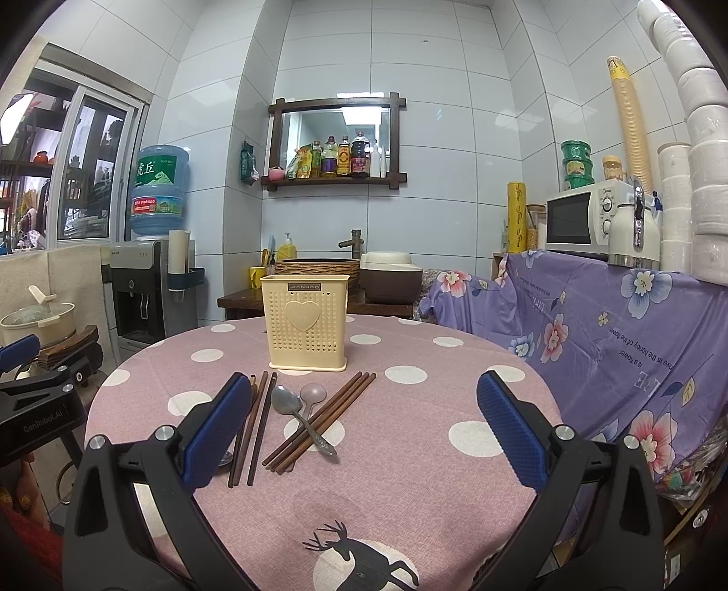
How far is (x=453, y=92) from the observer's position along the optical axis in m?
1.270

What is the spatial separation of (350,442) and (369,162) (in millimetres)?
1311

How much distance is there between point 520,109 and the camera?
3.910ft

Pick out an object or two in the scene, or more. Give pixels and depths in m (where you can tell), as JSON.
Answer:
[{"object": "metal spoon", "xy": [300, 421], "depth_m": 0.300}, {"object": "pale spoon", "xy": [313, 393], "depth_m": 0.355}, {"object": "cream perforated utensil basket", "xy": [306, 321], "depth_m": 0.441}, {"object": "purple floral cloth", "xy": [614, 328]}, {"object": "round pink polka-dot table", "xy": [410, 478], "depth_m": 0.216}, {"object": "microwave", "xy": [587, 218], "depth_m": 0.721}]

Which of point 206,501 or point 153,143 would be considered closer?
point 206,501

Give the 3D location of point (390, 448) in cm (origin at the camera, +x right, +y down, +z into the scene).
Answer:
(2.8, 16.2, 26.2)

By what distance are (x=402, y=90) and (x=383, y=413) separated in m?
1.651

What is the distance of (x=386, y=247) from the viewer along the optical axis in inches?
57.35

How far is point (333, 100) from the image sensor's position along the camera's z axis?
1284mm

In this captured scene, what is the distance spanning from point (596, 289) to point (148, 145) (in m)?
1.949

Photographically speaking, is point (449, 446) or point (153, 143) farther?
point (153, 143)

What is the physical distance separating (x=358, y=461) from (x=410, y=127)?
1.564m

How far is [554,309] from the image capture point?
2.531ft

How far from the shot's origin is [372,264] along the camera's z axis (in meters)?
0.995

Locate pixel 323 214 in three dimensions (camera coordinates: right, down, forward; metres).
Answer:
(-0.214, -0.425, 1.447)

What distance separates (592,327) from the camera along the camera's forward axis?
21.99 inches

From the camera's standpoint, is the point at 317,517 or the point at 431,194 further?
the point at 431,194

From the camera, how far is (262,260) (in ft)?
4.898
